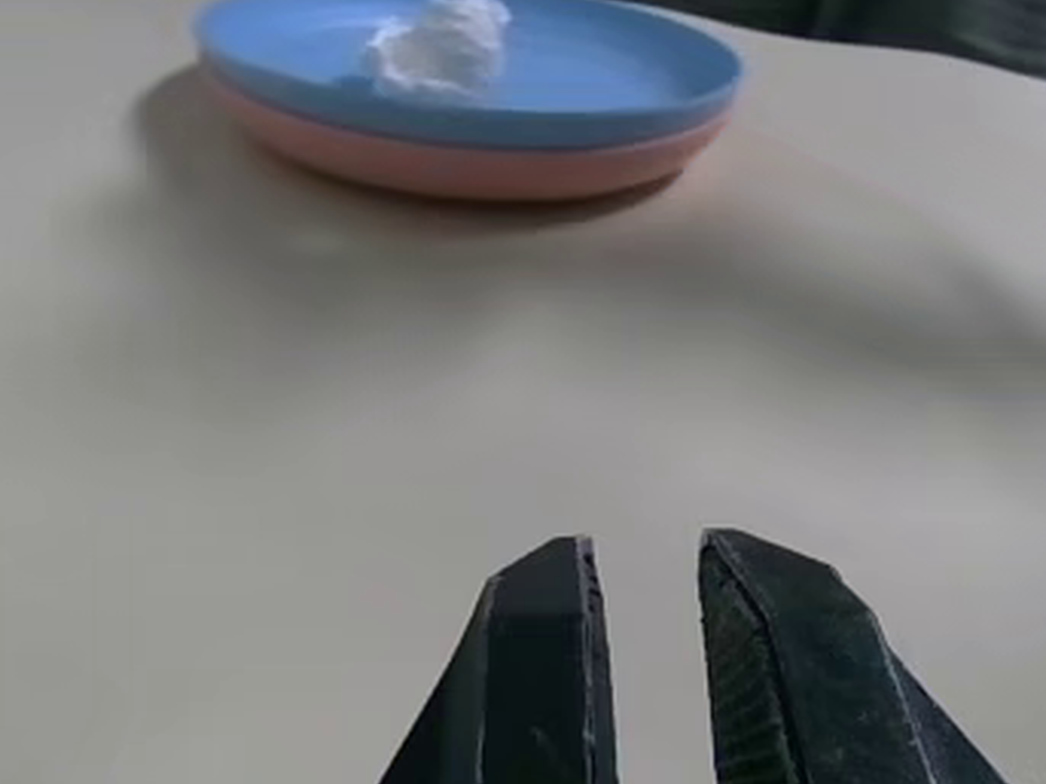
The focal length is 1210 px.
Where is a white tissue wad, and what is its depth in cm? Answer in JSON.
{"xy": [437, 56], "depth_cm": 43.3}
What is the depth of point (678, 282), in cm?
34.1
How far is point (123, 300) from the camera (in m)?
0.311
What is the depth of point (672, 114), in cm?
37.7
